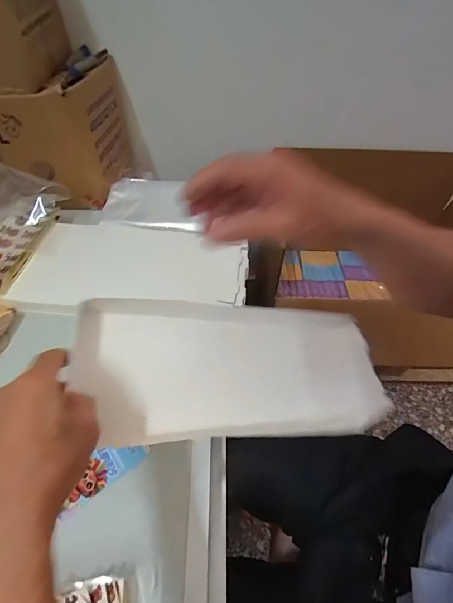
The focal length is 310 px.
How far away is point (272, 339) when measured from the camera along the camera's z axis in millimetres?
398

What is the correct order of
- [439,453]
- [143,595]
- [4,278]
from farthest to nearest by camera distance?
[4,278]
[439,453]
[143,595]

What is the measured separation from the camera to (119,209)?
2.088ft

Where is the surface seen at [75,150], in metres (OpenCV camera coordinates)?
(-0.301, -0.300, 0.619)

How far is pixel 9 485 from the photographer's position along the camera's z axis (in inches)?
7.19

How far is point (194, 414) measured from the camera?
34.7 cm

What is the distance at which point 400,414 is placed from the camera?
1154 millimetres

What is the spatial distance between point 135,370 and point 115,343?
0.037 metres

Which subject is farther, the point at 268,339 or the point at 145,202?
the point at 145,202

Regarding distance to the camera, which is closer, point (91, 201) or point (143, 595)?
point (143, 595)

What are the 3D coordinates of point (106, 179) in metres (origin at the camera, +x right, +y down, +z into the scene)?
(-0.274, -0.279, 0.714)

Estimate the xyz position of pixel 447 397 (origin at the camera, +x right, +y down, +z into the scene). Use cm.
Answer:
(85.6, 37.3, 121.1)

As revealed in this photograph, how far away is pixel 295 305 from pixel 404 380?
0.769 meters

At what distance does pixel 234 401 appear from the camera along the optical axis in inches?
14.53

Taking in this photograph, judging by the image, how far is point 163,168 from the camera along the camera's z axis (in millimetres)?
915

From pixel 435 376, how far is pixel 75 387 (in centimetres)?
138.4

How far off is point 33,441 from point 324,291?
3.416ft

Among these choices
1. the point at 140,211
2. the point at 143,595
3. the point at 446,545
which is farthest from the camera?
the point at 140,211

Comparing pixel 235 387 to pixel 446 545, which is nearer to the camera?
pixel 446 545

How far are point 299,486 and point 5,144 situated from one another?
2.580ft

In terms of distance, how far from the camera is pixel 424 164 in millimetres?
961

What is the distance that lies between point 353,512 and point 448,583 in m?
0.212

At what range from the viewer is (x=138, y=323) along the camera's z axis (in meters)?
0.350
